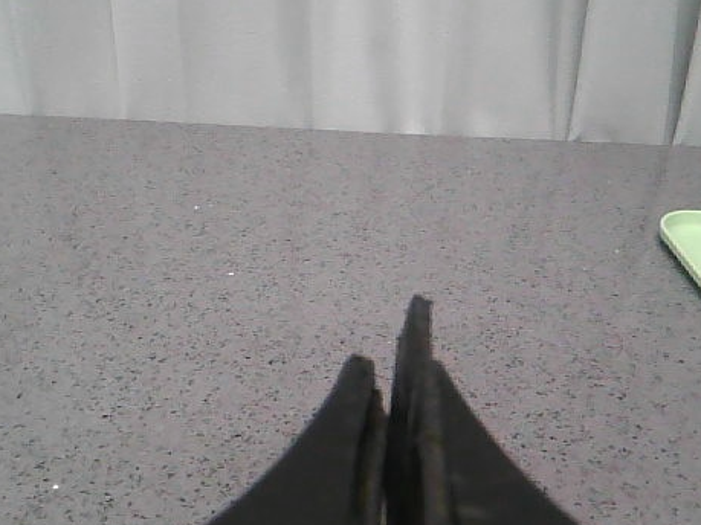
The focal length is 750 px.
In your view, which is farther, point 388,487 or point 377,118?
point 377,118

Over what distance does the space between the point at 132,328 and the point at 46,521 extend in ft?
0.459

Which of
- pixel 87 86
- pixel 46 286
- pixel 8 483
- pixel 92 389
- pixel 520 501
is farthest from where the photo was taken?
pixel 87 86

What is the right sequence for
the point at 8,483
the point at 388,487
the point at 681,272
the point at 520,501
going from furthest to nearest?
the point at 681,272 > the point at 8,483 > the point at 388,487 > the point at 520,501

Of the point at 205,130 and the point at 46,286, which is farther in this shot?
the point at 205,130

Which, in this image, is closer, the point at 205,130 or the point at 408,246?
the point at 408,246

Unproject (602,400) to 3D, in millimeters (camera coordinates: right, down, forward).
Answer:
(138, 76, 404)

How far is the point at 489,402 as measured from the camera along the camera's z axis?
0.402 metres

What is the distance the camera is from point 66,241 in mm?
541

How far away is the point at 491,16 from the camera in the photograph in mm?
694

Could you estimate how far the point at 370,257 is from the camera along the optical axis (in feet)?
1.755

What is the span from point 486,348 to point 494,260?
0.109 metres

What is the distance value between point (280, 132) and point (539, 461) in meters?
0.470

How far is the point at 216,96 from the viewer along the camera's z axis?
0.738 metres

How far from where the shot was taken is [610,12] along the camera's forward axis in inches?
26.89

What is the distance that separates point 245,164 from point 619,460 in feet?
1.387

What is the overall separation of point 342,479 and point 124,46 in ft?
2.300

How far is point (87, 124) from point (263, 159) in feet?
0.610

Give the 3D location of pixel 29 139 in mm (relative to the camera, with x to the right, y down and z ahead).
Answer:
(-288, -111, 698)

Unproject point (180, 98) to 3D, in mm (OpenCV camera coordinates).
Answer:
(-164, -160, 739)

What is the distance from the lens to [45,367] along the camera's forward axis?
422 mm

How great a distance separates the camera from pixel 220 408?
396 millimetres

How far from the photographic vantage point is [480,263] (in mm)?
530
